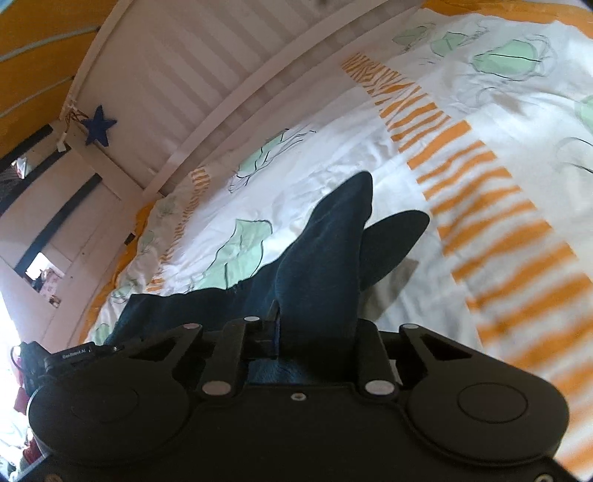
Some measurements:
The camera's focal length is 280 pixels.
- Give me the difference in range between the point at [74, 280] and the point at [448, 246], the first being farther.
1: 66.4 centimetres
2: 42.8 centimetres
- 1: 66.4 centimetres
- How far into the scene is the point at [108, 209], counting from the camera?
1: 31.3 centimetres
2: 16.3 centimetres
3: 115.0 centimetres
4: 59.9 centimetres
- 3: 115.0 centimetres
- From this vantage point, how far off is the point at [237, 379]?
1: 6.1 centimetres
2: 2.9 centimetres
- 1: 6.1 centimetres
- Given the point at [202, 21] and the point at [420, 297], return the one closer to the camera.
1: the point at [420, 297]
2: the point at [202, 21]
- 1: the point at [420, 297]
- please estimate depth for the point at [105, 104]
1: 101.3 centimetres
2: 174.6 centimetres
3: 300.9 centimetres
- 1: 101.3 centimetres
- What distance separates the point at [74, 280] from the point at [202, 21]?
1: 119.5 centimetres
2: 182.7 centimetres
- 1: 119.5 centimetres
